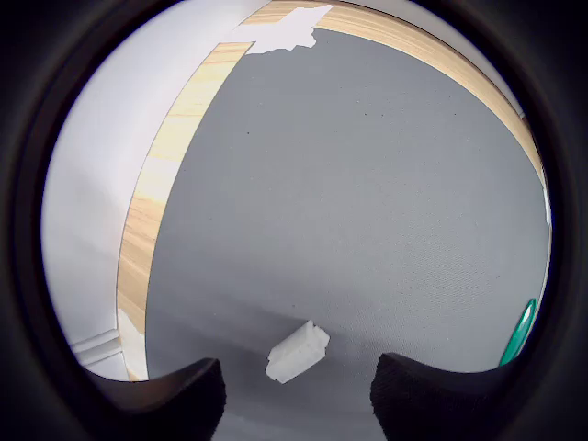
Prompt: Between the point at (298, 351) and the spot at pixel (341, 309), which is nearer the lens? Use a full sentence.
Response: Of the spot at pixel (341, 309) and the point at (298, 351), the camera is closer to the point at (298, 351).

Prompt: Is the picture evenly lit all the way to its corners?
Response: No, the corners are black

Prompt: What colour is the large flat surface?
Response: Grey

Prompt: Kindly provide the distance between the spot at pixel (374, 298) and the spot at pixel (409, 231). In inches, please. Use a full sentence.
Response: As the crow flies, the spot at pixel (374, 298) to the spot at pixel (409, 231) is 1.4 inches.

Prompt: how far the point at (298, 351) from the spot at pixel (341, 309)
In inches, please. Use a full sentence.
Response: distance from the point at (298, 351) to the spot at pixel (341, 309) is roughly 1.2 inches

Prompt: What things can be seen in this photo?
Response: Small white object, grey surface, wooden edging, green item, gripper fingers

